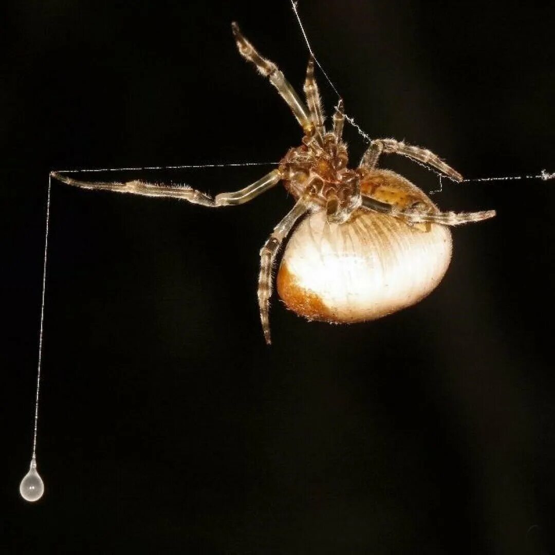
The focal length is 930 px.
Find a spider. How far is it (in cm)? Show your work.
Pixel: (344, 219)
Edge pixels: (54, 172), (441, 278)
Size in pixels = √((441 - 54)² + (278 - 172)²) = 401 px
Actual size ≈ 2.6 cm
Depth = focal length · actual size / size in pixels = 930 · 2.6 / 401 = 6.0 cm
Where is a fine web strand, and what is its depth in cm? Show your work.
Pixel: (42, 319)
Edge pixels: (33, 459), (49, 175)
Size in pixels = √((49 - 33)² + (459 - 175)²) = 284 px
Actual size ≈ 2.0 cm
Depth = focal length · actual size / size in pixels = 930 · 2.0 / 284 = 6.5 cm
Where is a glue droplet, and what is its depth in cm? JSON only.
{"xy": [32, 484], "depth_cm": 5.5}
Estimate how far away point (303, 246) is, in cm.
6.1
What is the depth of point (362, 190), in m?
0.06
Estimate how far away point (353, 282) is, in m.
0.06
